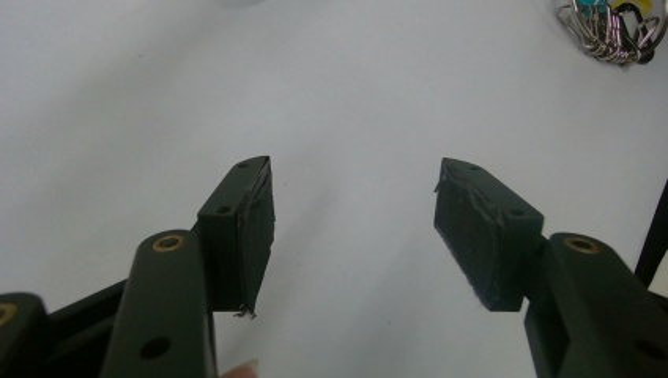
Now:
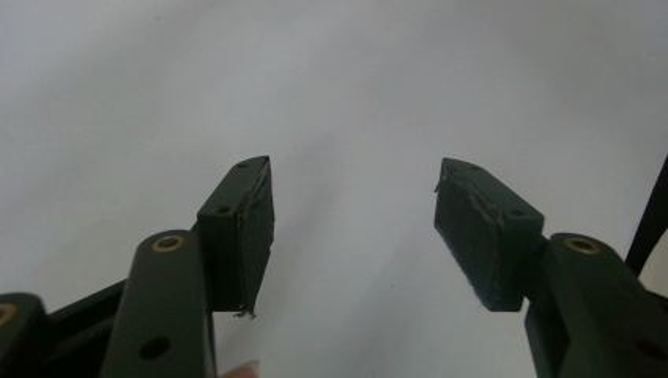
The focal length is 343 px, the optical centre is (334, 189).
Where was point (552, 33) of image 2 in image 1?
[548, 45]
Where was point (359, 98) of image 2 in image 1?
[351, 127]
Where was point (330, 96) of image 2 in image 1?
[320, 127]
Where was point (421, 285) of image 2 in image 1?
[419, 321]
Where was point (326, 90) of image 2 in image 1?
[317, 121]
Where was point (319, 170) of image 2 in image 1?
[311, 206]
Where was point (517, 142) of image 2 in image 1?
[515, 163]
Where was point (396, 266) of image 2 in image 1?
[392, 302]
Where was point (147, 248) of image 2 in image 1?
on the gripper
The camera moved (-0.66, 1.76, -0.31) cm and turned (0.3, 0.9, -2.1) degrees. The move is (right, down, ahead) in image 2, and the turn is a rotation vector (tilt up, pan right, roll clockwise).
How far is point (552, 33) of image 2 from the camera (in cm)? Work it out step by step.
Match in image 1: (548, 45)
Lens distortion: small
Without the rotation = (548, 45) rotated by (-0.3, -0.9, 2.1) degrees = (545, 56)
Disparity in y = 56 - 33 = 23 px
Pixels from centre = 56 - 189 = -133 px
Depth = (focal length · move down - pixels from centre · move ahead) / disparity = (343 · 1.76 - (-133) · (-0.31)) / 23 = (603.68 - 41.23) / 23 = 562.45 / 23 = 24.5 cm
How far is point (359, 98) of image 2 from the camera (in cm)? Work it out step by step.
Match in image 1: (351, 127)
Lens distortion: small
Without the rotation = (351, 127) rotated by (-0.3, -0.9, 2.1) degrees = (348, 129)
Disparity in y = 129 - 98 = 31 px
Pixels from centre = 129 - 189 = -60 px
Depth = (focal length · move down - pixels from centre · move ahead) / disparity = (343 · 1.76 - (-60) · (-0.31)) / 31 = (603.68 - 18.6) / 31 = 585.08 / 31 = 18.9 cm
